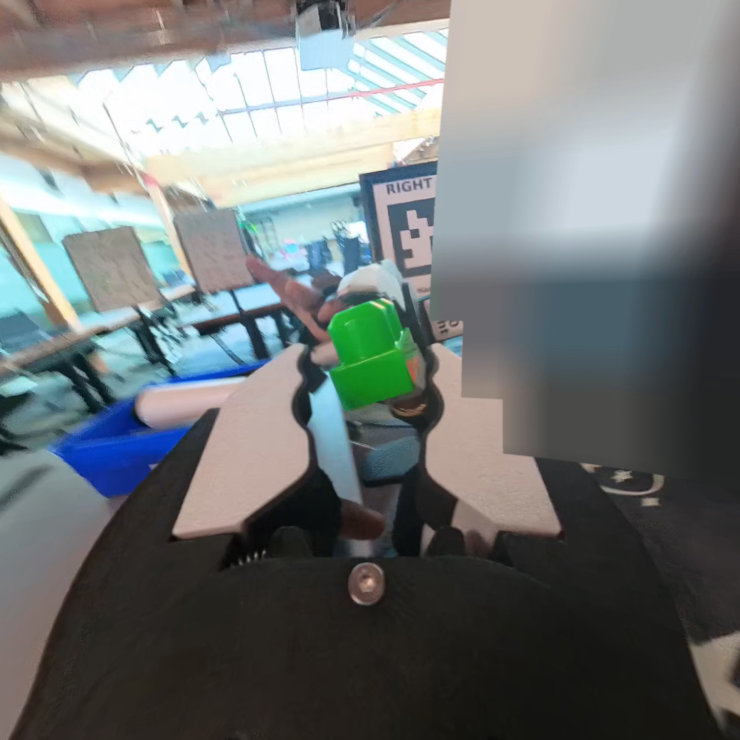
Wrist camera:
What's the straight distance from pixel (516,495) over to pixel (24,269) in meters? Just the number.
5.31

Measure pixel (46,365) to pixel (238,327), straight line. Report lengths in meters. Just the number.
2.61

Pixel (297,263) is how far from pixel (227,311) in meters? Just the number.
3.03

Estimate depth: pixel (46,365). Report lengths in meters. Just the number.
2.10

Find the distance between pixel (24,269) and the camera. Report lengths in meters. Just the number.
3.48

